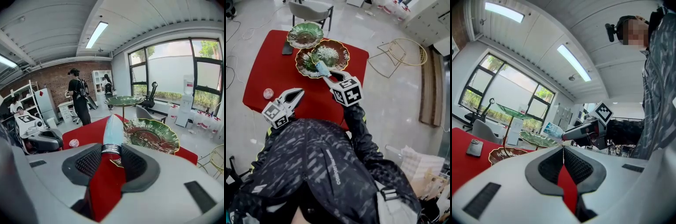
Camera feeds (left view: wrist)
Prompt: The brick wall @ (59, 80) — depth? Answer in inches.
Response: 95.1 inches

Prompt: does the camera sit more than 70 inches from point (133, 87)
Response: yes

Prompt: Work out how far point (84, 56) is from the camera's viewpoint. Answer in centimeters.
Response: 236.6 centimeters

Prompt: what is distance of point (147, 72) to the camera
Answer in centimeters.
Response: 227.1 centimeters

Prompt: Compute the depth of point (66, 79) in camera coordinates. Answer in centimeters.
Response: 257.7 centimeters

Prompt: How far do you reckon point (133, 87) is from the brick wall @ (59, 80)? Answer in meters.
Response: 3.626 meters

